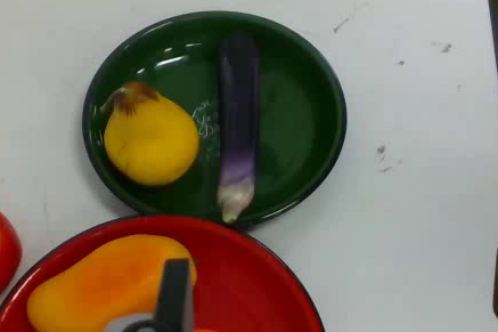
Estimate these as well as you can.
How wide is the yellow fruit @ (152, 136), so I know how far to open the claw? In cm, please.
7.4
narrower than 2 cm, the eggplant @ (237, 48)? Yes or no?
No
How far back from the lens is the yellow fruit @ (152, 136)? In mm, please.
524
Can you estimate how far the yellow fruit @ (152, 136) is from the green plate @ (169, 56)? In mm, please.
140
